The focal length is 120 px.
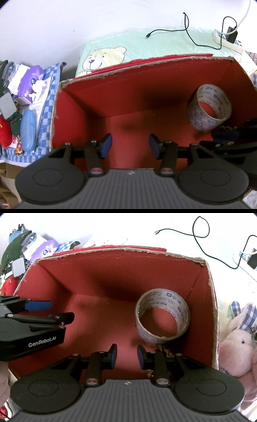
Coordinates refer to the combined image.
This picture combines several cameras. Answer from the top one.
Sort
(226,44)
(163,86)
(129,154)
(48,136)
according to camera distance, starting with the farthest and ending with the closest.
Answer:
(226,44)
(48,136)
(129,154)
(163,86)

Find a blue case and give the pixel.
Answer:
(28, 130)

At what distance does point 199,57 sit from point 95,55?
0.344 metres

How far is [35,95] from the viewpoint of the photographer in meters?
0.321

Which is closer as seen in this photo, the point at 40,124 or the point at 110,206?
the point at 110,206

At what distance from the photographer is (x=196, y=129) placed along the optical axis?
0.714ft

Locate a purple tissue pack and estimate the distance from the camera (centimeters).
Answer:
(30,83), 30.9 centimeters

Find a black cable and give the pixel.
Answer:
[189, 35]

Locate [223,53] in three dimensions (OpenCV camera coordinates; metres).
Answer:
(0.360, -0.210, 0.333)

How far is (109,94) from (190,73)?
13.4 centimetres

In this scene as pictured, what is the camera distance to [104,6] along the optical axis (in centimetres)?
32.5

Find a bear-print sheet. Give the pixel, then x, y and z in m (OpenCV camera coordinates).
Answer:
[144, 46], at (0.043, -0.205, 0.374)

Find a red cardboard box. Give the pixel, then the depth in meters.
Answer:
[128, 89], 0.183 meters

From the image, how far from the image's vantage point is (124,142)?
224 mm

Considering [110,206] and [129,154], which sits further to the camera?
[129,154]

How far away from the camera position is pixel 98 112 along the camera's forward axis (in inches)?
8.94

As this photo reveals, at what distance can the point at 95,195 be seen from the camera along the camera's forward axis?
3.9 centimetres

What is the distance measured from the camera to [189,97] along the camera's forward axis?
232 millimetres

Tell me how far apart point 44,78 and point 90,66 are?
226 mm

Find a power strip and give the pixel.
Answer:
(231,45)

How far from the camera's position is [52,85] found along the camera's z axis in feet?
1.143

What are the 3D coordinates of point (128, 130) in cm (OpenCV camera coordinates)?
(-0.8, 4.7, 23.5)

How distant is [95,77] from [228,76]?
232 mm
